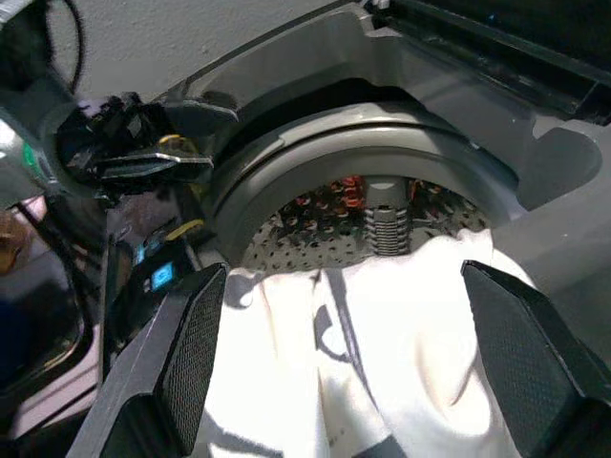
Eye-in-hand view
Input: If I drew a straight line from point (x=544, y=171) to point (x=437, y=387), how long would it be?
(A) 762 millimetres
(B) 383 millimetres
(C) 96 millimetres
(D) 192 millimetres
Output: D
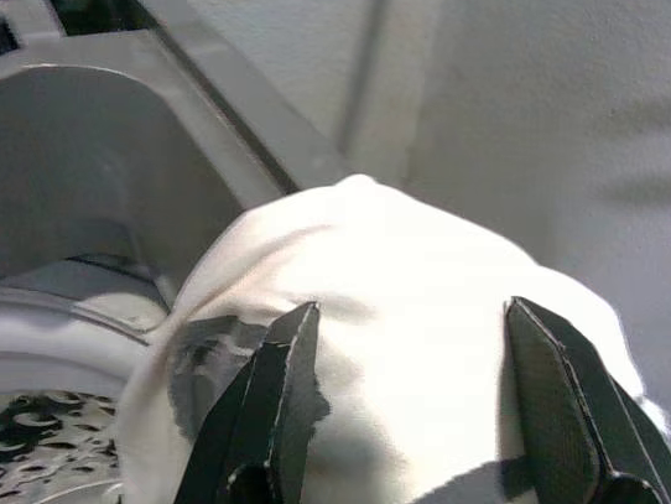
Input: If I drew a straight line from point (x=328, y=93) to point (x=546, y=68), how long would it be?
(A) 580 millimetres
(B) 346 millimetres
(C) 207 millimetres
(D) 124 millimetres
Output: C
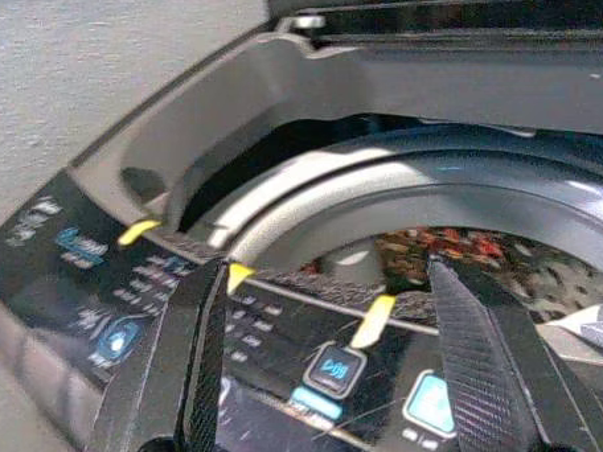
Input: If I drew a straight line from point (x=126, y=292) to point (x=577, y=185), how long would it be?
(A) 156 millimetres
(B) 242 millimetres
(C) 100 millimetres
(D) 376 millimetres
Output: D
